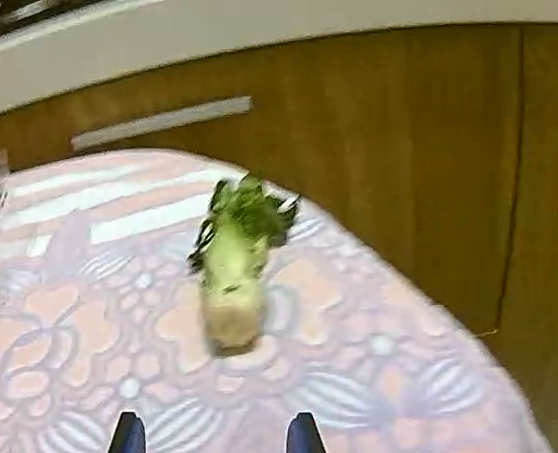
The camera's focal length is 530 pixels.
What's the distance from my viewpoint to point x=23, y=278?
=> 0.272 meters
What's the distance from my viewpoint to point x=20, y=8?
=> 0.561 meters
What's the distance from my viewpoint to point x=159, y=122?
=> 0.398 meters
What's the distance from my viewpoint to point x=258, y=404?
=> 0.182 meters
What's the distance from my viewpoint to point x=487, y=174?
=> 0.451 meters
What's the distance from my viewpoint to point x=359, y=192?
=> 0.452 meters
